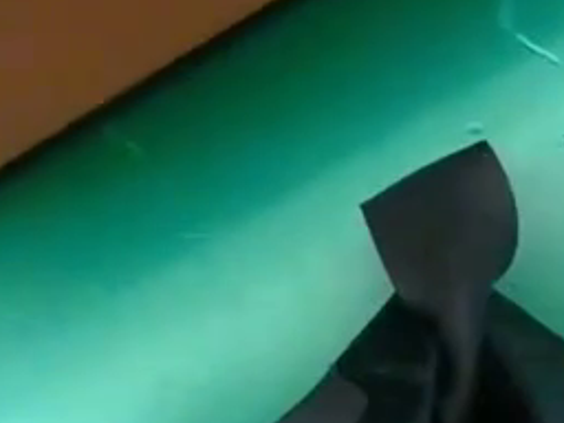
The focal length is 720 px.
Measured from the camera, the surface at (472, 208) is 0.098 m away.
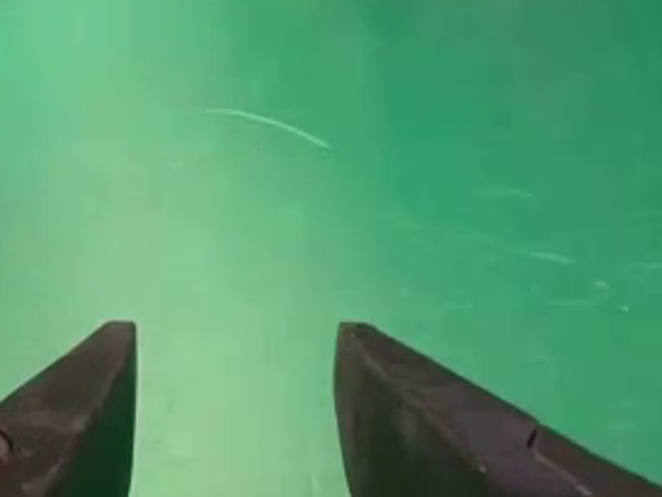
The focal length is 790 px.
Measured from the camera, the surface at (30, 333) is 0.283 m away.
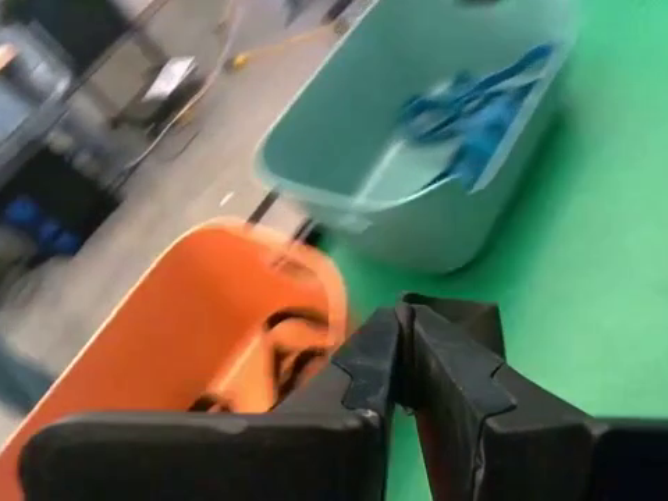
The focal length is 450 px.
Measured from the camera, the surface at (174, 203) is 2.542 m away.
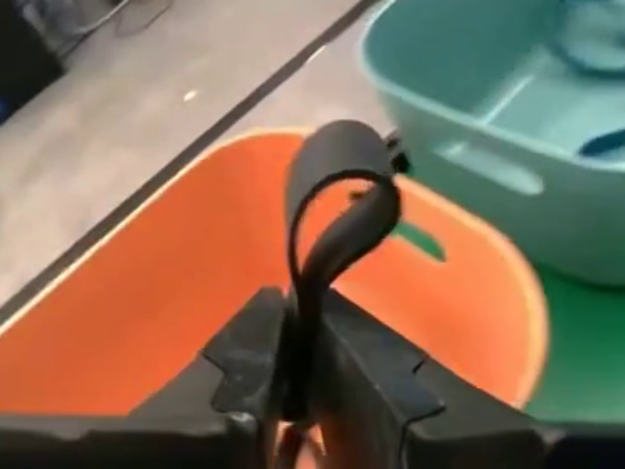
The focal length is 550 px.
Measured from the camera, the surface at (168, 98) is 2.017 m away.
